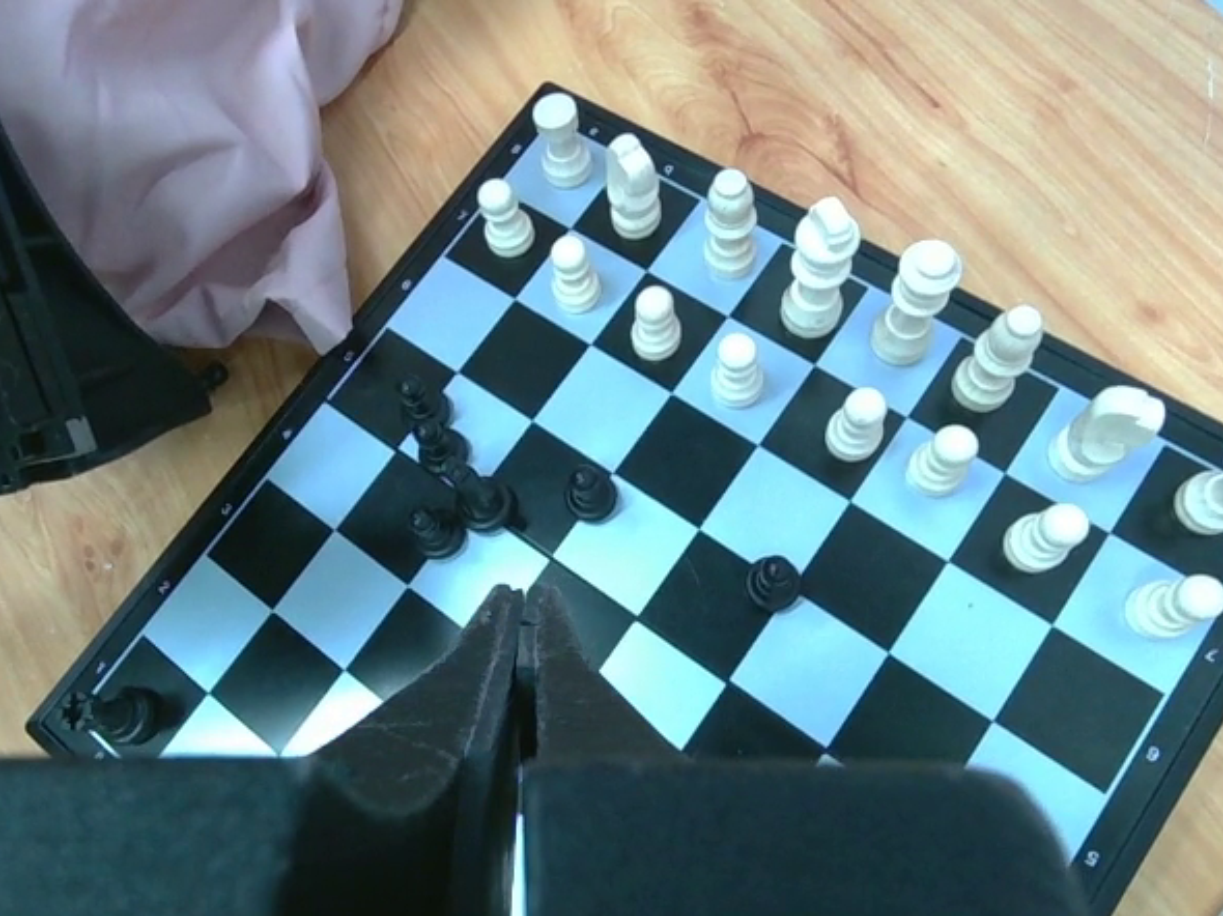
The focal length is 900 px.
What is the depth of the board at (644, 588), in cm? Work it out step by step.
Physical size ≈ 28.2 cm
Edge pixels: (285, 404), (1148, 847)
Size in pixels = √((1148 - 285)² + (847 - 404)²) = 970 px
Depth = focal length × physical size / size in pixels = 900 × 28.2 / 970 = 26.2 cm
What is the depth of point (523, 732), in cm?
9.1
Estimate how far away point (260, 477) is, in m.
0.30
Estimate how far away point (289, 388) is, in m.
0.32
